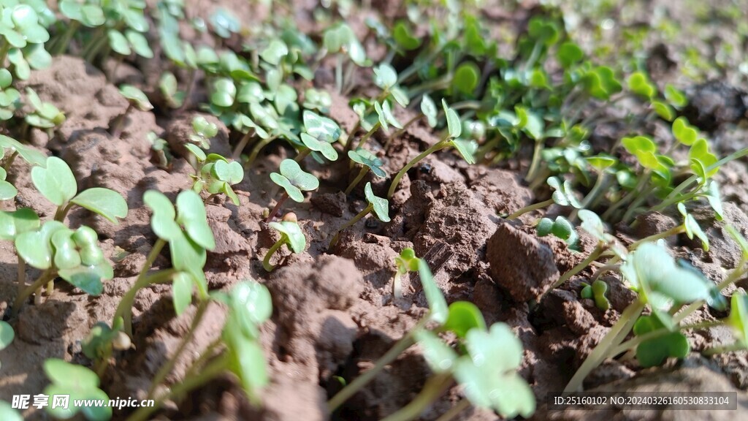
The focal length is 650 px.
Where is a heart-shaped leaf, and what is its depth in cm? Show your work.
Location: (194, 218)
Edge pixels: (182, 191), (209, 249)
Size in pixels = sqrt((209 - 182)**2 + (249 - 191)**2) = 64 px
True size ~ 1.2 cm
Distance = focal length * true size / size in pixels = 650 * 1.2 / 64 = 12.2 cm
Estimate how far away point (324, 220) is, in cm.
17.9
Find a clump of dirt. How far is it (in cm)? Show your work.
Location: (521, 263)
Edge pixels: (495, 232), (544, 291)
Size in pixels = sqrt((544 - 495)**2 + (291 - 232)**2) = 77 px
True size ~ 1.7 cm
Distance = focal length * true size / size in pixels = 650 * 1.7 / 77 = 14.4 cm
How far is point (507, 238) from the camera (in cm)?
15.0
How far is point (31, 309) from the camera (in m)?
0.14
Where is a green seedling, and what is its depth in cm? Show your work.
Location: (461, 362)
Edge pixels: (398, 341), (529, 388)
Size in pixels = sqrt((529 - 398)**2 + (388 - 341)**2) = 139 px
True size ~ 2.3 cm
Distance = focal length * true size / size in pixels = 650 * 2.3 / 139 = 10.8 cm
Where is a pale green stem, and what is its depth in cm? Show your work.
Location: (179, 349)
Edge pixels: (147, 398), (208, 301)
Size in pixels = sqrt((208 - 147)**2 + (398 - 301)**2) = 115 px
True size ~ 2.1 cm
Distance = focal length * true size / size in pixels = 650 * 2.1 / 115 = 11.9 cm
